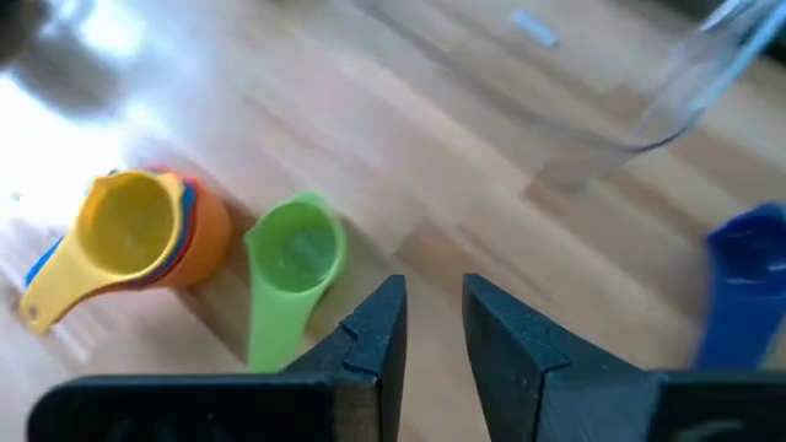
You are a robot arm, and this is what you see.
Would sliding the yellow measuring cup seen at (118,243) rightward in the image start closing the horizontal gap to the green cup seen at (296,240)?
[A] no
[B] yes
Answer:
B
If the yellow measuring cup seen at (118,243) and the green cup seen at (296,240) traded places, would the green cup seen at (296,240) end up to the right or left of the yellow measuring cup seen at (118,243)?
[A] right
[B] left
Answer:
B
